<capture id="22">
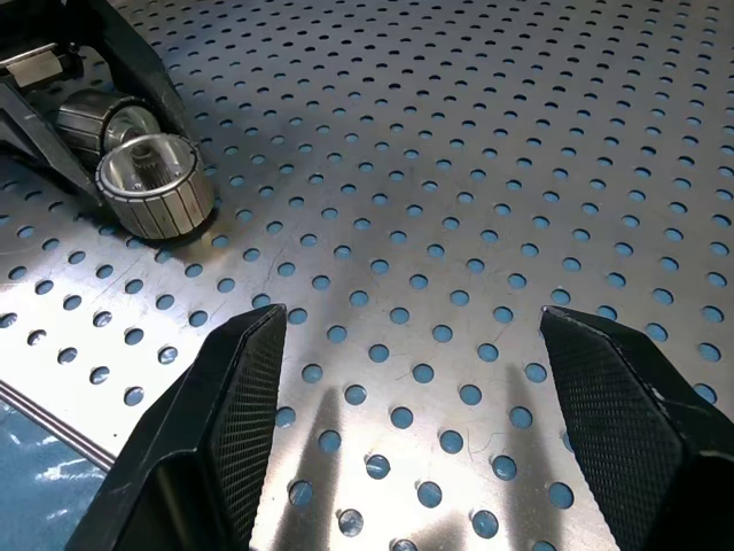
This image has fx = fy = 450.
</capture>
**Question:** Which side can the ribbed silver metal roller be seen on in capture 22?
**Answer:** Left.

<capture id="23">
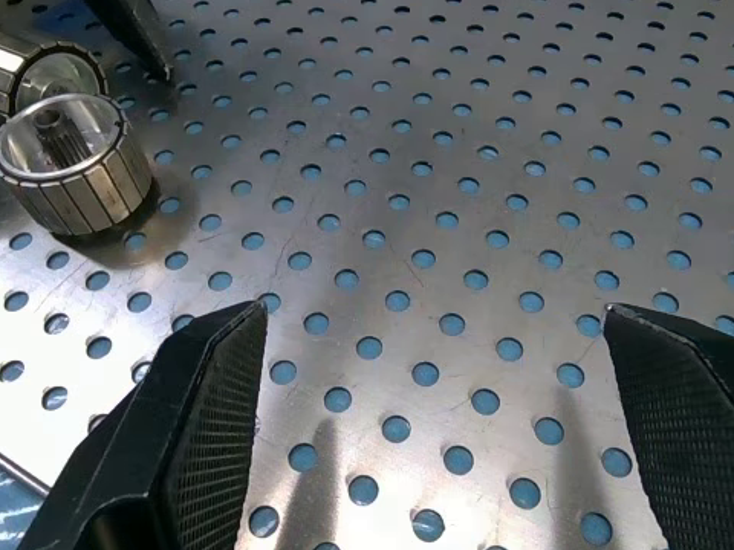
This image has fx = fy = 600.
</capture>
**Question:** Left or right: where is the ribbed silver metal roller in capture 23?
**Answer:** Left.

